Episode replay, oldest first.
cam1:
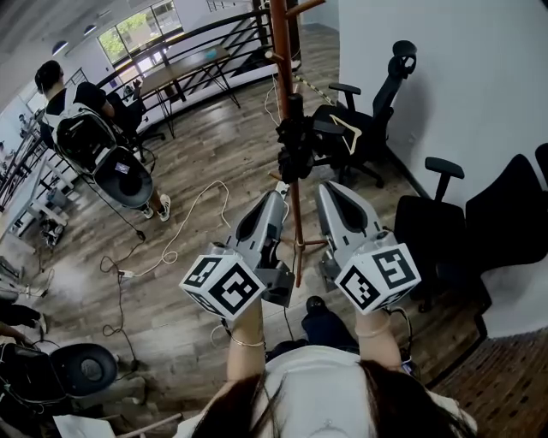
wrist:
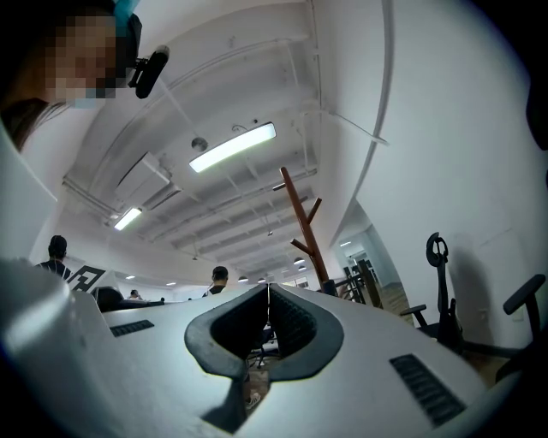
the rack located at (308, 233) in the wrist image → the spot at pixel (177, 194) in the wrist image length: 3.09 metres.
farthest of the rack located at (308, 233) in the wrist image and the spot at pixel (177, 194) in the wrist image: The spot at pixel (177, 194) in the wrist image.
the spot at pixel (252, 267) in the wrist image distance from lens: 5.43 metres.
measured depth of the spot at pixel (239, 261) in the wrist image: 5.38 metres.
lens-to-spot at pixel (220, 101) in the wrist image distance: 1.33 metres.
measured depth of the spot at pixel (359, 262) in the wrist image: 2.22 metres.
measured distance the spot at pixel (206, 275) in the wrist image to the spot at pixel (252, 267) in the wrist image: 2.10 metres.
